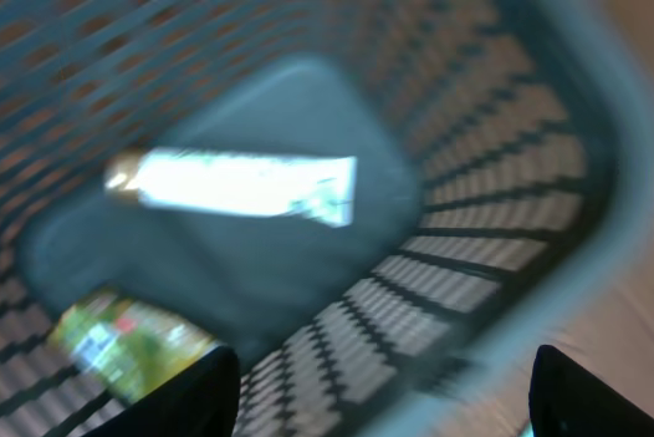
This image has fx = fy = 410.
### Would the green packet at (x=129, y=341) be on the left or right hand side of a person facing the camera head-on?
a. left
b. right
b. right

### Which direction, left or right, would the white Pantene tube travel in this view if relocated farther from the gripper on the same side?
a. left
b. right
a. left

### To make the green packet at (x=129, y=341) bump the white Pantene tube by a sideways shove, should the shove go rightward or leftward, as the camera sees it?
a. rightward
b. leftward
a. rightward

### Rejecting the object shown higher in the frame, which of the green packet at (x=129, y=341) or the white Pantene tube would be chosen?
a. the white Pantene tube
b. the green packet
b. the green packet

